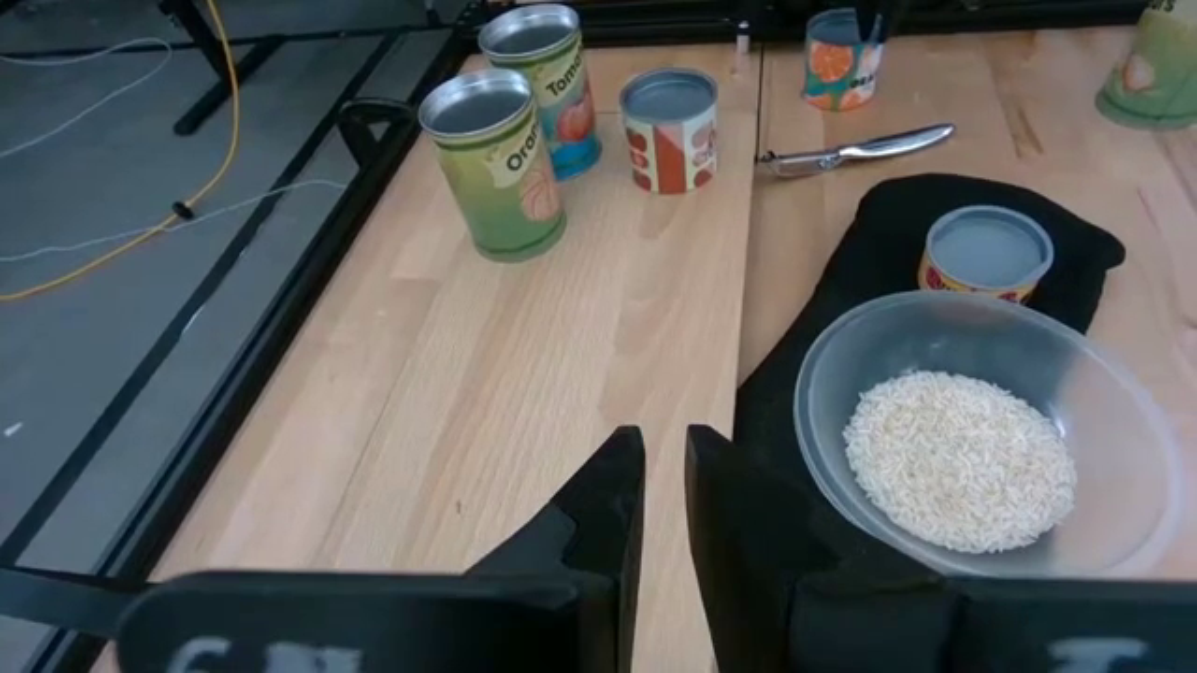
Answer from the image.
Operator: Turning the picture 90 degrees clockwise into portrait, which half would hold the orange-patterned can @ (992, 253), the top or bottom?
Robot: bottom
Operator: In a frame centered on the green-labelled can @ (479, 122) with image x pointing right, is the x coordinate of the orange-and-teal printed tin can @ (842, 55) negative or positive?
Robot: positive
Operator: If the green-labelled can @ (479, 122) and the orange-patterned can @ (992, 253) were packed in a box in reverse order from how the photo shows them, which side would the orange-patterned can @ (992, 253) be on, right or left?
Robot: left
